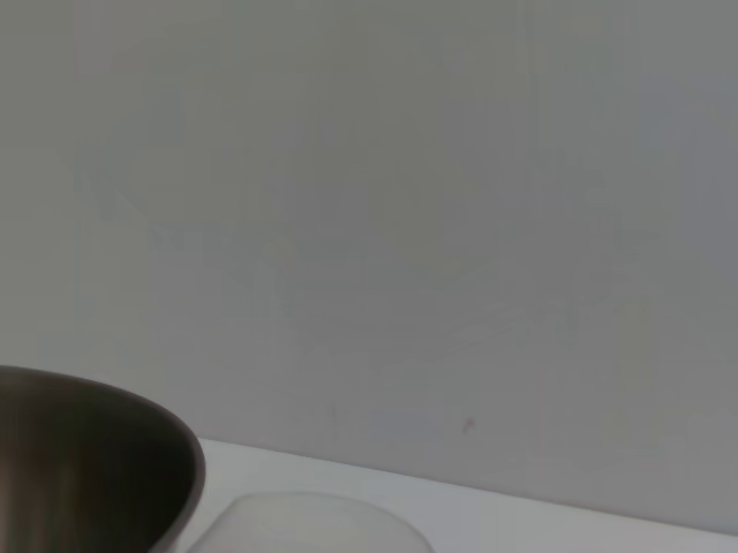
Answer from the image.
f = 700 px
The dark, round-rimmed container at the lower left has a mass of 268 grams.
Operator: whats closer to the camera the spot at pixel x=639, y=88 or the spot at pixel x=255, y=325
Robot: the spot at pixel x=639, y=88
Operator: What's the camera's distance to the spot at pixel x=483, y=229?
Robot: roughly 0.393 m
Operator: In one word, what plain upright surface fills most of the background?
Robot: Wall
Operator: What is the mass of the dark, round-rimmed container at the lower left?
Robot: The container has a mass of 268 grams.
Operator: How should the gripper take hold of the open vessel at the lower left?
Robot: Grip its rim gently, keeping it upright.
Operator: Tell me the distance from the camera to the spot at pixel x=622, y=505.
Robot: roughly 0.416 m
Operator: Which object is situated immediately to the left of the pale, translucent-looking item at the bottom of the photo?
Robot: A dark, round-rimmed container is immediately to its left.
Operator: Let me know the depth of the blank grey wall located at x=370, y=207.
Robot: roughly 0.406 m
